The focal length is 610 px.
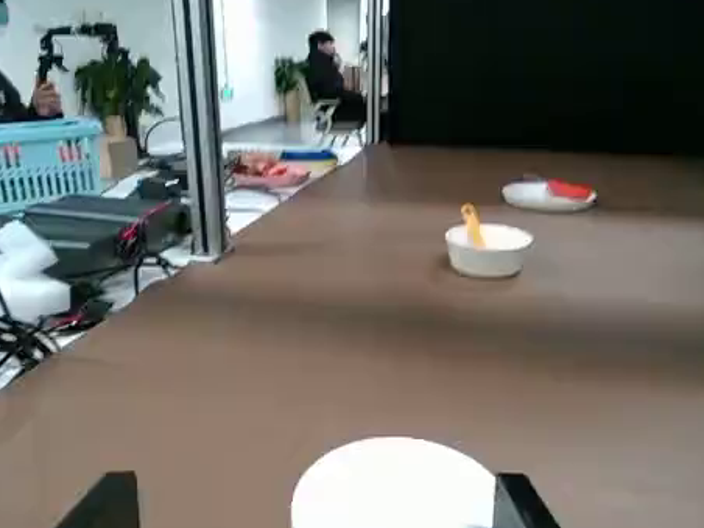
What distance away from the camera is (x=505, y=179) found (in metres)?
1.443

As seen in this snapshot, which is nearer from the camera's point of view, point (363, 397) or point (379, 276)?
point (363, 397)

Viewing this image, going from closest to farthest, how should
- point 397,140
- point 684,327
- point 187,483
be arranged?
1. point 187,483
2. point 684,327
3. point 397,140

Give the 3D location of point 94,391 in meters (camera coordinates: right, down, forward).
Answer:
(-0.237, 0.117, 0.549)

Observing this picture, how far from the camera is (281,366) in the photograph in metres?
0.592

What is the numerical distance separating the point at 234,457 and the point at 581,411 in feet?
0.961

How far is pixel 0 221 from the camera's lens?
88.1cm

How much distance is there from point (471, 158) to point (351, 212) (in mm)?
697

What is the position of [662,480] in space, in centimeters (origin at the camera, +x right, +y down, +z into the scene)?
(22.5, 15.7, 42.9)

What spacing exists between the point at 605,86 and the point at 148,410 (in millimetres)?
1674

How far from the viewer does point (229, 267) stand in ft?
2.858

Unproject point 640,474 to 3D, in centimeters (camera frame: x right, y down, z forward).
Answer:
(21.2, 15.4, 43.5)

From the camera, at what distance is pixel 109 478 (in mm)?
133

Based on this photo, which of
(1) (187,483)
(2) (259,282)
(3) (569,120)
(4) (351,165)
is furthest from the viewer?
(3) (569,120)

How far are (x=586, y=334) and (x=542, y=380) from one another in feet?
0.415

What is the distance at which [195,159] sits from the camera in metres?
0.850

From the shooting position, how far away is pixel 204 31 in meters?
0.810

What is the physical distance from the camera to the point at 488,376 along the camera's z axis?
57.1 cm

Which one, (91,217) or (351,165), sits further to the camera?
(351,165)

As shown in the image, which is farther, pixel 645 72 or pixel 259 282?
pixel 645 72

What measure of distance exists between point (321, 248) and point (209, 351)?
1.184ft

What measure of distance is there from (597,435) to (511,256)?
0.360 metres

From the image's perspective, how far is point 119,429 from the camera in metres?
0.492
